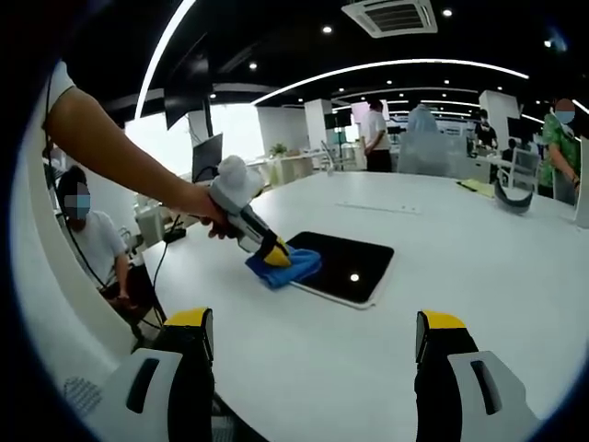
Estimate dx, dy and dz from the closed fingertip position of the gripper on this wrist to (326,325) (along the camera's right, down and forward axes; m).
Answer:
(0.017, 0.073, 0.097)

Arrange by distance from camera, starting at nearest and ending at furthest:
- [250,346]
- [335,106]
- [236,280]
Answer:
1. [250,346]
2. [236,280]
3. [335,106]

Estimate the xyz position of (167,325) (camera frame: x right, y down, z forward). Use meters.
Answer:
(-0.074, 0.054, 0.074)

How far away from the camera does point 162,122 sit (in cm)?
297.4

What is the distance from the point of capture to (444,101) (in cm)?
414.2

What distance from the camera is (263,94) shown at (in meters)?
4.526

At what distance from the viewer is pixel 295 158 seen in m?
4.226

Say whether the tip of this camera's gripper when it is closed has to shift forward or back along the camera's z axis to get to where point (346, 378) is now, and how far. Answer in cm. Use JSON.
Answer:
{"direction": "forward", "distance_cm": 2.2}

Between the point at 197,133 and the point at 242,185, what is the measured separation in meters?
4.652

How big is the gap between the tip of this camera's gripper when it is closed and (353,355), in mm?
110

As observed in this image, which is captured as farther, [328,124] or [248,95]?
[248,95]

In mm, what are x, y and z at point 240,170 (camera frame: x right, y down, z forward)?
(-91, -77, 259)

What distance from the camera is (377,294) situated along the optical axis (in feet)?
0.842

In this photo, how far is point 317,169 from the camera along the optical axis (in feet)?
16.357

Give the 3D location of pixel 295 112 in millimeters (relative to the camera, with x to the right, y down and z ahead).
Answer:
(-290, -3832, 5834)

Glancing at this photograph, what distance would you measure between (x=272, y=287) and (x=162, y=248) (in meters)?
0.499

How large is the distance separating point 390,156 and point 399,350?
279.3cm

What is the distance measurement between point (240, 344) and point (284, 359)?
64 millimetres

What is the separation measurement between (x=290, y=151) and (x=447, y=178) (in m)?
4.233

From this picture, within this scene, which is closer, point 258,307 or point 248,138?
point 258,307

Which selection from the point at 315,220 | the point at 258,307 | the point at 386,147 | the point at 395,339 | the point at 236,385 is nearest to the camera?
the point at 236,385

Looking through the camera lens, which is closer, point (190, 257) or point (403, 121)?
point (190, 257)

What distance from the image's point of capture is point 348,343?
0.630ft

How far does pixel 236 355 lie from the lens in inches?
7.47

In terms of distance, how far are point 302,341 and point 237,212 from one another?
0.665 feet

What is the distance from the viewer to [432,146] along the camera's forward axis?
915mm

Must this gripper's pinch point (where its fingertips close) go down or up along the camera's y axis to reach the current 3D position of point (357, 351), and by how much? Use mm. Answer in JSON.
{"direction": "down", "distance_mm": 87}
